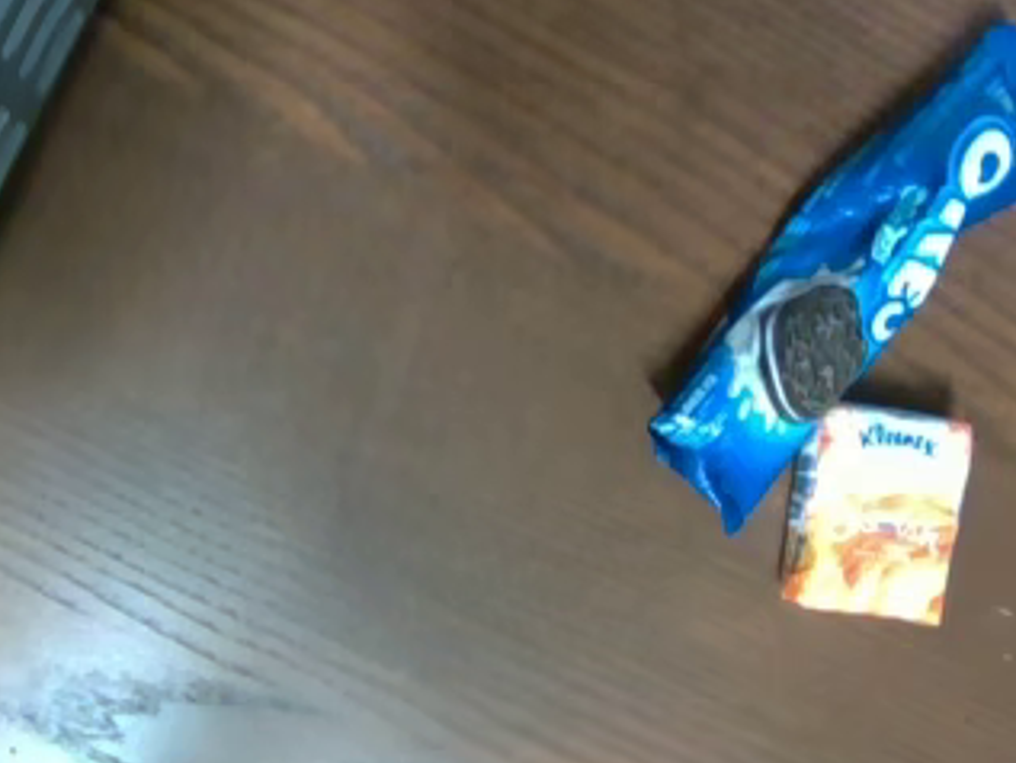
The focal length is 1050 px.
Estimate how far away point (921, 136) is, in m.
0.35
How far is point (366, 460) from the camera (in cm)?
36.7
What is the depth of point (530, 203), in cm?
36.5
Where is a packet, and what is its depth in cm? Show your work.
Pixel: (969, 155)
Endpoints: (801, 210), (912, 316)
Span in the image = sqrt((912 - 801)**2 + (316 - 210)**2) = 153 px
Physical span ~ 5.3 cm
Distance from the camera = focal length * physical span / span in the image = 1050 * 5.3 / 153 = 36.4 cm
